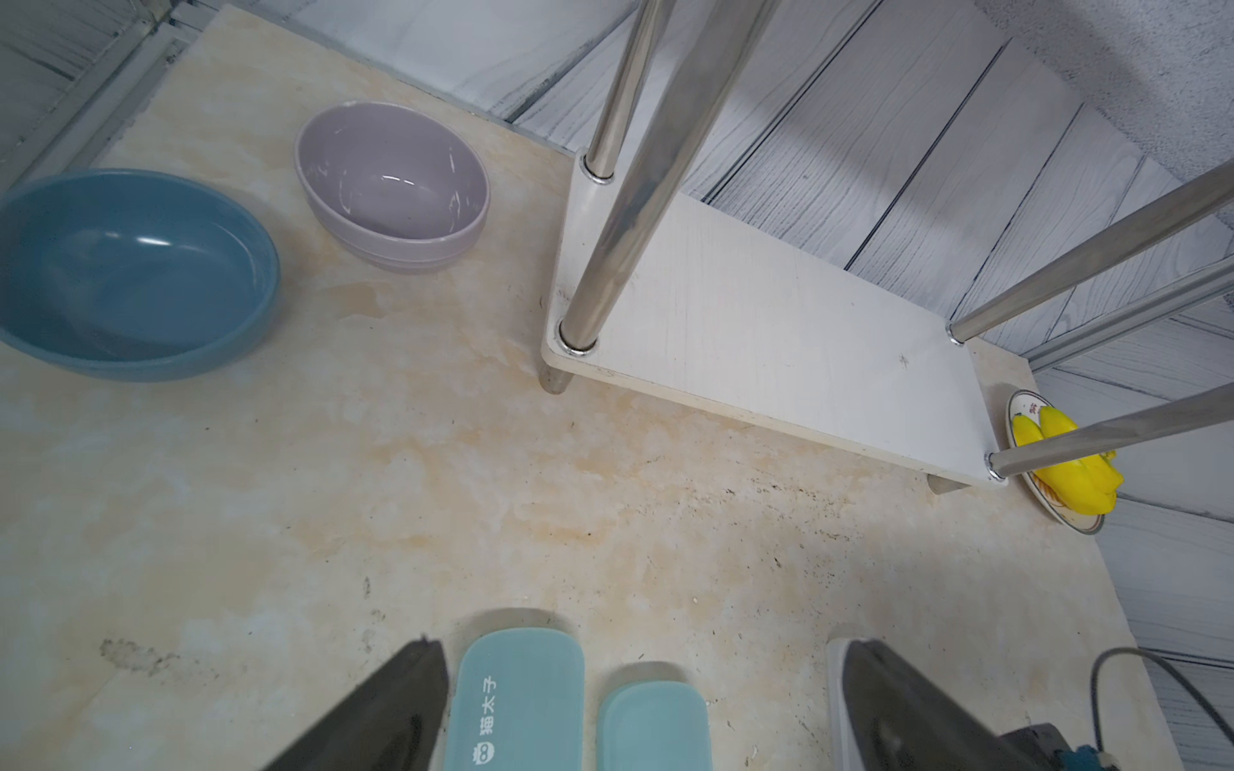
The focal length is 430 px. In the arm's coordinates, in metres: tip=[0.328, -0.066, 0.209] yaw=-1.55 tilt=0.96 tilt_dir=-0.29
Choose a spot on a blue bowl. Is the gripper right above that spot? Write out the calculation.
Blue bowl: pixel (139, 266)
Where the gripper would land: (503, 632)
Error right in the image ≈ -0.220 m
Error up in the image ≈ 0.177 m
Image right, in the arm's axes = (cos(yaw), sin(yaw)) = (cos(-1.55), sin(-1.55)) = (0.021, -1.000)
Image up, in the arm's axes = (-sin(yaw), cos(yaw)) = (1.000, 0.021)
Move = error right × image right + error up × image up = -0.220 × (0.021, -1.000) + 0.177 × (1.000, 0.021) = (0.172, 0.224) m
New position = tip + move = (0.328, -0.066) + (0.172, 0.224) = (0.500, 0.158) m
Length of the move = √(0.172² + 0.224²) = 0.282 m
Lined up (within 0.02 m)? 0.282 ≥ 0.02, so no
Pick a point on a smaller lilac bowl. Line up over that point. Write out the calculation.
Smaller lilac bowl: pixel (392, 175)
Where the gripper would land: (503, 632)
Error right in the image ≈ -0.113 m
Error up in the image ≈ 0.278 m
Image right, in the arm's axes = (cos(yaw), sin(yaw)) = (cos(-1.55), sin(-1.55)) = (0.021, -1.000)
Image up, in the arm's axes = (-sin(yaw), cos(yaw)) = (1.000, 0.021)
Move = error right × image right + error up × image up = -0.113 × (0.021, -1.000) + 0.278 × (1.000, 0.021) = (0.276, 0.119) m
New position = tip + move = (0.328, -0.066) + (0.276, 0.119) = (0.604, 0.053) m
Length of the move = √(0.276² + 0.119²) = 0.301 m
Lined up to begin with (within 0.02 m)? 0.301 ≥ 0.02, so no
